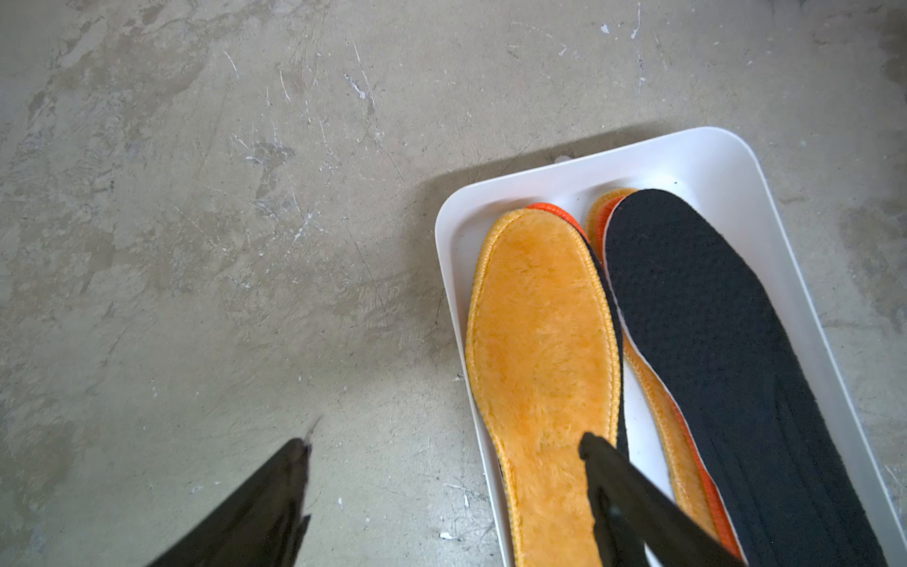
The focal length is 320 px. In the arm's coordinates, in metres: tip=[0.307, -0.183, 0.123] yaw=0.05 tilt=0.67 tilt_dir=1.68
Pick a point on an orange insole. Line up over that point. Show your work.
Orange insole: pixel (539, 344)
Going straight down, the gripper lands at: (459, 398)
Error right in the image ~ 0.046 m
Error up in the image ~ 0.032 m
Image right, in the arm's axes = (cos(yaw), sin(yaw)) = (cos(0.05), sin(0.05)) = (0.999, 0.050)
Image up, in the arm's axes = (-sin(yaw), cos(yaw)) = (-0.050, 0.999)
Move = error right * image right + error up * image up = 0.046 * (0.999, 0.050) + 0.032 * (-0.050, 0.999) = (0.044, 0.034) m
Target = tip + move = (0.307, -0.183) + (0.044, 0.034) = (0.351, -0.149) m
Distance to move = sqrt(0.044**2 + 0.034**2) = 0.056 m
Lined up before moving (within 0.02 m)? 0.056 >= 0.02, so no
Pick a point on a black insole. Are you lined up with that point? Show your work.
Black insole: pixel (712, 344)
Going straight down, the gripper lands at: (459, 398)
Error right in the image ~ 0.143 m
Error up in the image ~ 0.032 m
Image right, in the arm's axes = (cos(yaw), sin(yaw)) = (cos(0.05), sin(0.05)) = (0.999, 0.050)
Image up, in the arm's axes = (-sin(yaw), cos(yaw)) = (-0.050, 0.999)
Move = error right * image right + error up * image up = 0.143 * (0.999, 0.050) + 0.032 * (-0.050, 0.999) = (0.141, 0.039) m
Target = tip + move = (0.307, -0.183) + (0.141, 0.039) = (0.448, -0.144) m
Distance to move = sqrt(0.141**2 + 0.039**2) = 0.146 m
Lined up (within 0.02 m)? 0.146 >= 0.02, so no
